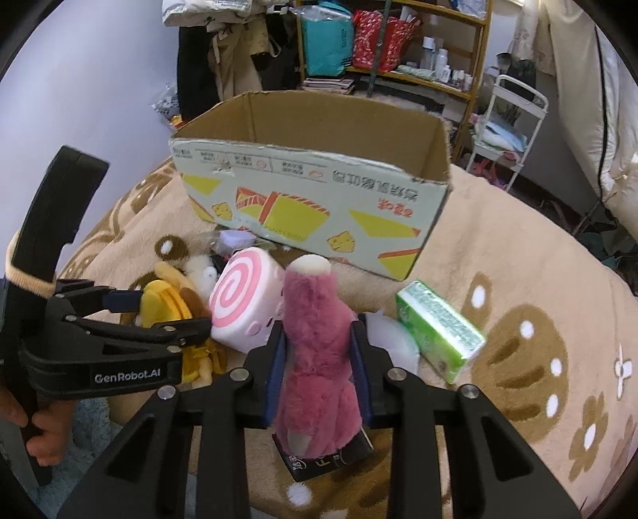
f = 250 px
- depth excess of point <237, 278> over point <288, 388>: 0.081 m
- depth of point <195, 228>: 0.269 m
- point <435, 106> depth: 0.762 m
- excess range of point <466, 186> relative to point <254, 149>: 0.155 m
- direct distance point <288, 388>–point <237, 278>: 0.104 m
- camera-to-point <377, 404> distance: 0.063 m
